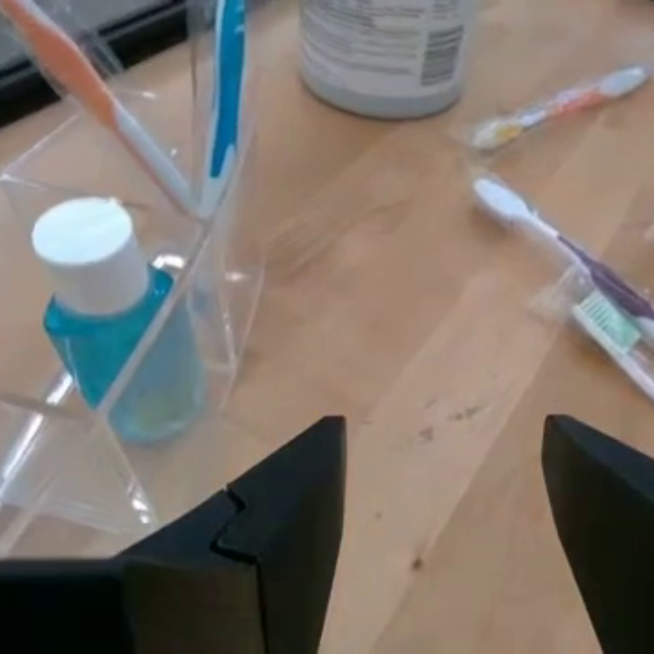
In a horizontally flipped print of this photo, which half, left or right, should you tell a friend to check for the white cap @ 86,246? -> Right.
In normalised coordinates running from -1 at the left edge to +1 at the right edge, is the white cap @ 86,246's horizontal coordinate negative or positive? -> Negative.
